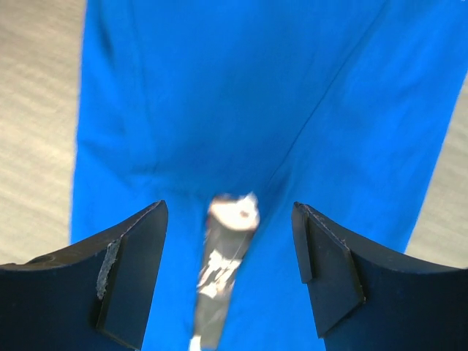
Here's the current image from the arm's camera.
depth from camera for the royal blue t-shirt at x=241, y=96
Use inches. The royal blue t-shirt at x=241, y=96 has a depth from the camera of 7 in.
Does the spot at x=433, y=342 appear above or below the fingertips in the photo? In the photo, the spot at x=433, y=342 is below the fingertips.
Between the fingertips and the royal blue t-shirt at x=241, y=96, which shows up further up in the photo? The royal blue t-shirt at x=241, y=96 is further up in the photo.
